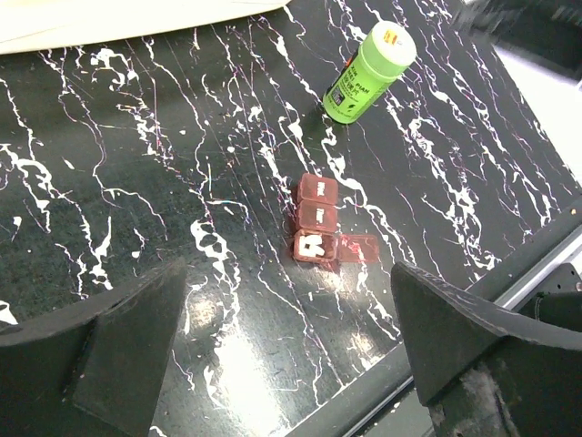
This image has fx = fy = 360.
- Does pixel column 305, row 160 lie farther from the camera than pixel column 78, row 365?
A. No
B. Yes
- B. Yes
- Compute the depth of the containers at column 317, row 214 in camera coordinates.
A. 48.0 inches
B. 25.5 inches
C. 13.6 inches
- C. 13.6 inches
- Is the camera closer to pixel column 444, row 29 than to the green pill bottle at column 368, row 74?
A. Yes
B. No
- B. No
